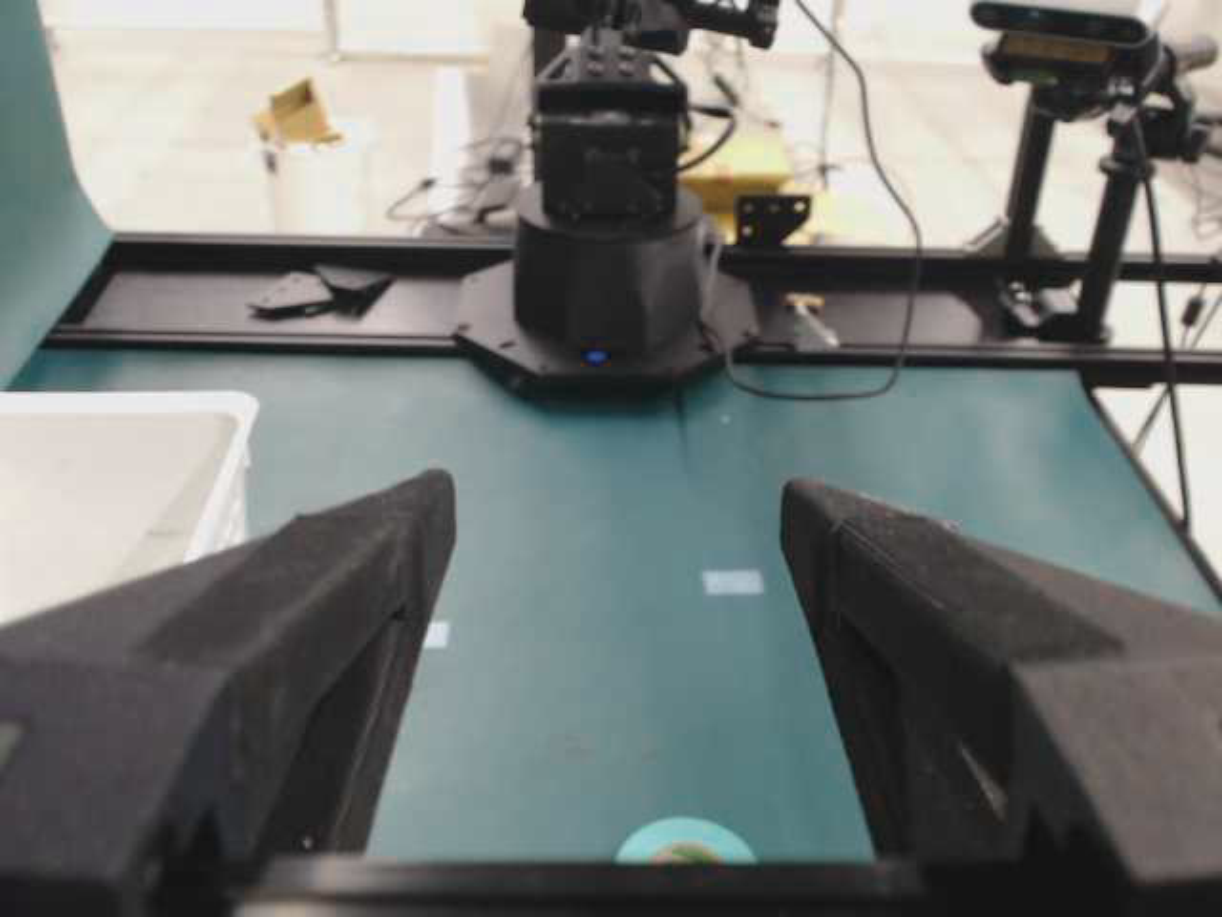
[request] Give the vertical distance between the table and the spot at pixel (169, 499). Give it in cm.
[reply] about 7.2 centimeters
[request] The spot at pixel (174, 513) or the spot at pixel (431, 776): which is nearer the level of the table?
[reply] the spot at pixel (431, 776)
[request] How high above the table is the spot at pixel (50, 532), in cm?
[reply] about 5.7 centimeters
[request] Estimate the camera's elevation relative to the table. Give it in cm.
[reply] about 37.7 centimeters
